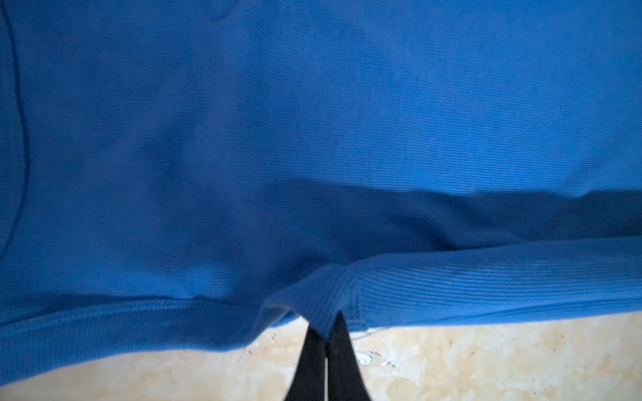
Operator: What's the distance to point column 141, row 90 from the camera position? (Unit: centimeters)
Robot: around 11 cm
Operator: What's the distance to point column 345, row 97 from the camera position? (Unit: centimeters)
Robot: around 12 cm
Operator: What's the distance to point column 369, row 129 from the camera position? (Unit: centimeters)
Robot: around 13 cm
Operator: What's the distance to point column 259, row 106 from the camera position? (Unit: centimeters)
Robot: around 12 cm
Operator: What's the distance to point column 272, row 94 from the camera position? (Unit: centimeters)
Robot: around 12 cm
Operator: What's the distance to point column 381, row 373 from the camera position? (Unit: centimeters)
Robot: around 17 cm
